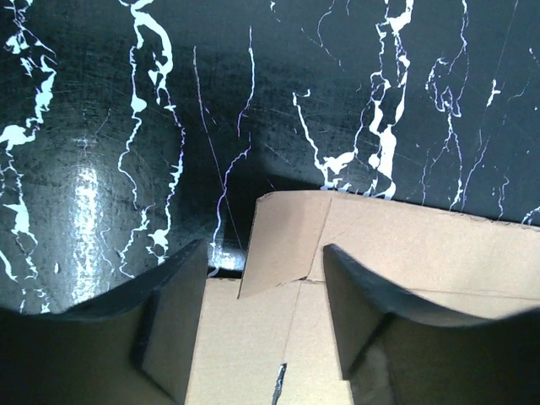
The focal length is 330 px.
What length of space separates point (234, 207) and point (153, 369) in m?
0.112

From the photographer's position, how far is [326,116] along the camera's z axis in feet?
0.605

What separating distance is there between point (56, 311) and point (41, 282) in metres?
0.018

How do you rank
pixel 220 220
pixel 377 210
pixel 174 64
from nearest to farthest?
pixel 174 64 < pixel 220 220 < pixel 377 210

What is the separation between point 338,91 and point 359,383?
0.480 ft

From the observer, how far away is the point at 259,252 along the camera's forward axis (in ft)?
0.632

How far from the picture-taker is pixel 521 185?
0.763 feet

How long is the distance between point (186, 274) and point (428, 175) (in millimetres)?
170

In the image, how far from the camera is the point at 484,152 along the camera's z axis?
0.218 metres

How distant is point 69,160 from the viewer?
0.516ft

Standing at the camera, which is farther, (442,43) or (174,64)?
(442,43)

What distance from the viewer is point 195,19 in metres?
0.156

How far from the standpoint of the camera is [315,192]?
193 millimetres

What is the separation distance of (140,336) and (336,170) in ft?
0.484

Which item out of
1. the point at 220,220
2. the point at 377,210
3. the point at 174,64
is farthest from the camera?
the point at 377,210

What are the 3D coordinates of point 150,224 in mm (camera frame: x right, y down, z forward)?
(-64, 10, 174)

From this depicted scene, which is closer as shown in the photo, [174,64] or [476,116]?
[174,64]

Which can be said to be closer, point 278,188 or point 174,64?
point 174,64

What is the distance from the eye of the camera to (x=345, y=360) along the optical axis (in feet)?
0.337

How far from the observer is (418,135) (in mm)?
202

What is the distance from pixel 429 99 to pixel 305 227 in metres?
0.108

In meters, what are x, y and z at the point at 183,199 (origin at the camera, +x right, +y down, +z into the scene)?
(-0.047, -0.003, 0.176)

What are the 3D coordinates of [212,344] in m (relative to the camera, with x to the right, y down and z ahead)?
(-0.036, 0.085, 0.200)
